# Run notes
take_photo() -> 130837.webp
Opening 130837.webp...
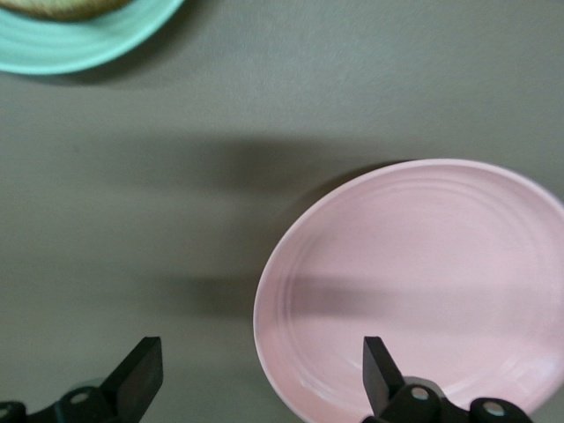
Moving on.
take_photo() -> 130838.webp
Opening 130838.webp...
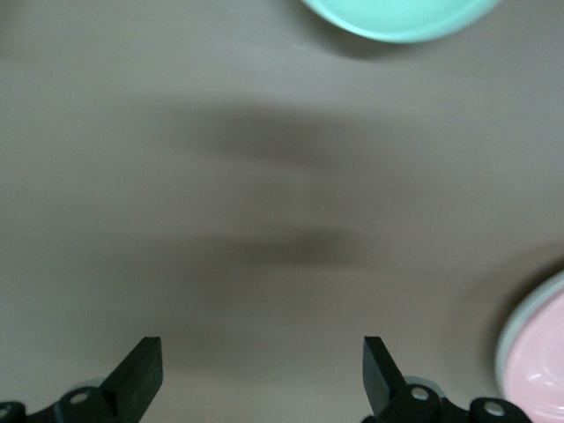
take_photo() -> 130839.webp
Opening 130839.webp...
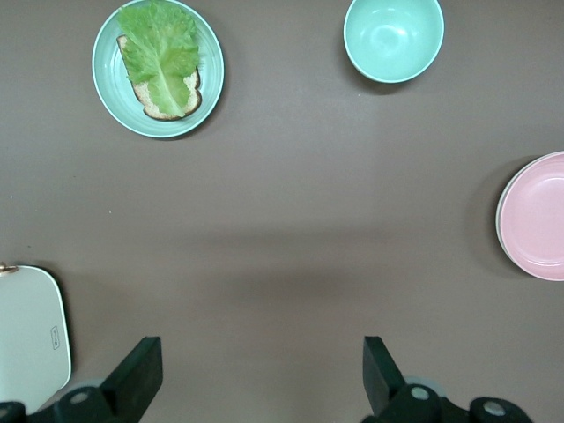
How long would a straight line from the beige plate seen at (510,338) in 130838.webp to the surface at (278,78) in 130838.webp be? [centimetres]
~28.5 cm.
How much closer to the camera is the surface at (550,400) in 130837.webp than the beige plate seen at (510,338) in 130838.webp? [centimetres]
4.2 cm.
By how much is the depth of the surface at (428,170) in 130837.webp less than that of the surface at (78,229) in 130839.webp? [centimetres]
39.3 cm.
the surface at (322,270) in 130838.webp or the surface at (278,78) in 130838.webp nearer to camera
The surface at (278,78) in 130838.webp.
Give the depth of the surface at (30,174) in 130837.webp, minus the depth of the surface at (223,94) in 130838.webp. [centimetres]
-3.8 cm.
